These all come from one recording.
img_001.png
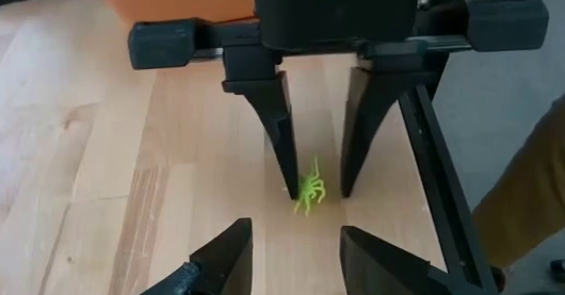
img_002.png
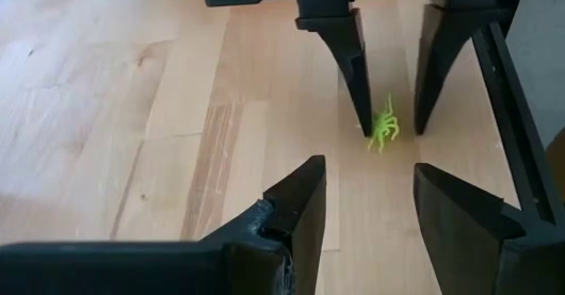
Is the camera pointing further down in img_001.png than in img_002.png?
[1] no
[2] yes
1
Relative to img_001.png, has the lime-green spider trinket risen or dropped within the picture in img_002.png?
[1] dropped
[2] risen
2
